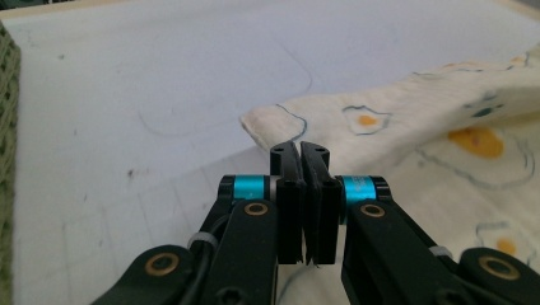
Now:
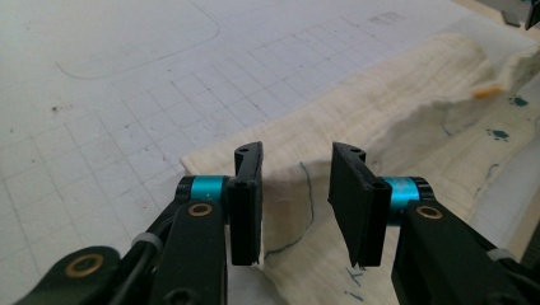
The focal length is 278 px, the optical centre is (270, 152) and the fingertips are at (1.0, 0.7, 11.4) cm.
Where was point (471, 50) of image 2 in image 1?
out of view
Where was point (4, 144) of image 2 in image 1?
[75, 216]
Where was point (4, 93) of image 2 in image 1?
[86, 148]
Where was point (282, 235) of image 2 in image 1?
out of view
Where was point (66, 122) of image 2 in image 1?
[140, 192]
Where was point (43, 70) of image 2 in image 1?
[126, 122]
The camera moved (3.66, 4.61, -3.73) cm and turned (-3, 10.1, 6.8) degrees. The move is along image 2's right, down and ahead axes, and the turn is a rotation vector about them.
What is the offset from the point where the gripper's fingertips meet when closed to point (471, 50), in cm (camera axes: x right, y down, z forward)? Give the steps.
Same point in image 1: out of view, so can't triangulate
Depth ≈ 26.3 cm
Right of the camera ≈ 19.4 cm
Down from the camera ≈ -9.9 cm
From the fingertips = (right, down, depth) − fingertips = (19.4, -9.9, 26.3) − (1.0, 0.7, 11.4) = (18.4, -10.6, 14.9) cm
Between the fingers? no
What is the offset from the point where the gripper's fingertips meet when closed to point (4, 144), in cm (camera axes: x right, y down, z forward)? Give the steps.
Same point in image 1: (75, 216)
Lens distortion: small
With the camera's turn undone = (75, 216) rotated by (3, -10.1, -6.8) degrees = (5, 238)
Disparity in y = 238 − 144 = 94 px
Pixels from centre = 238 − 152 = 86 px
Depth = (focal length × move down − pixels from centre × move ahead) / disparity = (278 × 4.61 − 86 × (-3.73)) / 94 = (1281.58 − (-320.78)) / 94 = 1602.36 / 94 = 17.0 cm
Right of the camera = (x − centre x) × depth / focal length = (4 − 270) × 17.0 / 278 = -16.3 cm
Down from the camera = (y − centre y) × depth / focal length = (144 − 152) × 17.0 / 278 = -0.5 cm
From the fingertips = (right, down, depth) − fingertips = (-16.3, -0.5, 17.0) − (1.0, 0.7, 11.4) = (-17.3, -1.2, 5.6) cm
Between the fingers? no
